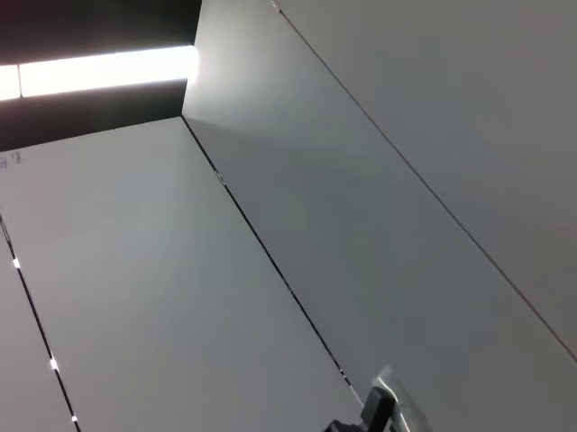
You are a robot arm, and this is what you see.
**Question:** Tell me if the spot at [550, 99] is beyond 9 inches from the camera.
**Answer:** yes

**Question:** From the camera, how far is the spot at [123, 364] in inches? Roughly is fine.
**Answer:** about 34 inches

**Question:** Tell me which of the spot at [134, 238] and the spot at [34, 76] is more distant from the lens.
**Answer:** the spot at [34, 76]

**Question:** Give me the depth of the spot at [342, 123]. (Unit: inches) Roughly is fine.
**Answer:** about 31 inches

